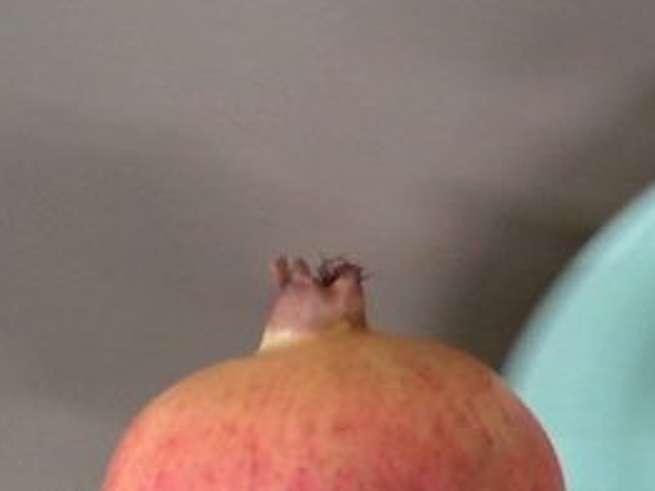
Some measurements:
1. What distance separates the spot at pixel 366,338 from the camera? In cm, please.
~15.1 centimeters
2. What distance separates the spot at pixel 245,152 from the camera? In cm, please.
~24.3 centimeters
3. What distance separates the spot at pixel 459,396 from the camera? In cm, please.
~14.0 centimeters
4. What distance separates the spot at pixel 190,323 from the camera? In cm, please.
~26.5 centimeters
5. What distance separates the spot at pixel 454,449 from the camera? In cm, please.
~13.2 centimeters
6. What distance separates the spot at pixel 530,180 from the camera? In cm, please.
~23.7 centimeters
